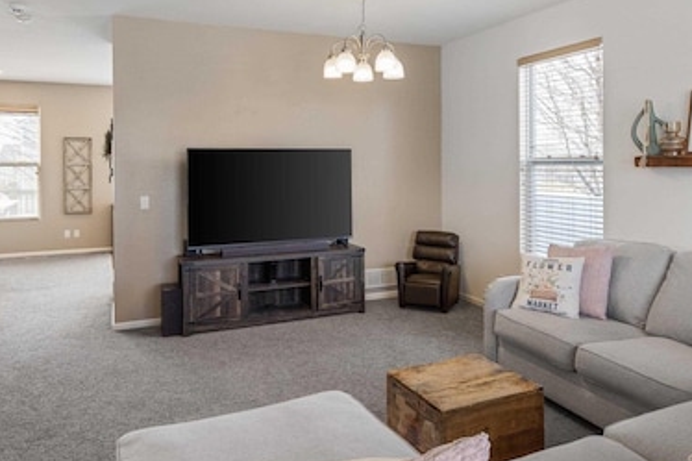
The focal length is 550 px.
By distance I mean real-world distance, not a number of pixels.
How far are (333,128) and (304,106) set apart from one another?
0.38 m

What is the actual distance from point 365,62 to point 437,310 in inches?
99.8

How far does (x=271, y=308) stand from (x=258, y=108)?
1.87m

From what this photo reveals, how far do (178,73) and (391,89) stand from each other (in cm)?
217

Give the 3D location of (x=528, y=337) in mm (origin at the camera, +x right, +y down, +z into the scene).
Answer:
(1028, 589, 3223)

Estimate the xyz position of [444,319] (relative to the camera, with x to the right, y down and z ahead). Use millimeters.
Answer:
(878, 767, 5053)

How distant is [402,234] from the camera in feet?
19.3

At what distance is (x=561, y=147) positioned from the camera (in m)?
4.43

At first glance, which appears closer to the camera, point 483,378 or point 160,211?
point 483,378

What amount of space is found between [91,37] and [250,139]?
1.99 m

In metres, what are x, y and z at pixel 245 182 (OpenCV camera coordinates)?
(-0.90, -0.44, 4.86)

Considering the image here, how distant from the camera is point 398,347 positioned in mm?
4304

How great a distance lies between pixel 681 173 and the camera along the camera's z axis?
350 cm

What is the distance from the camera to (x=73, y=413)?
127 inches

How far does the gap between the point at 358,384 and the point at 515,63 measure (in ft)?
9.95

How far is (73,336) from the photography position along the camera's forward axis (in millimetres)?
4613

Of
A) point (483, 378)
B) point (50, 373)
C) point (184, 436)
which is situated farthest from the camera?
point (50, 373)

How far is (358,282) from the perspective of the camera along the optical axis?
5.23 m

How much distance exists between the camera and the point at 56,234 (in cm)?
839

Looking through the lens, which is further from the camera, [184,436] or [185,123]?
[185,123]

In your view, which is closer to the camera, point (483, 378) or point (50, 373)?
point (483, 378)

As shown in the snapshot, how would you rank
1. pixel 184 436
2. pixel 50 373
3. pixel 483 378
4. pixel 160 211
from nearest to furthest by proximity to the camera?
pixel 184 436 → pixel 483 378 → pixel 50 373 → pixel 160 211

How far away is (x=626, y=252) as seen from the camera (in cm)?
347
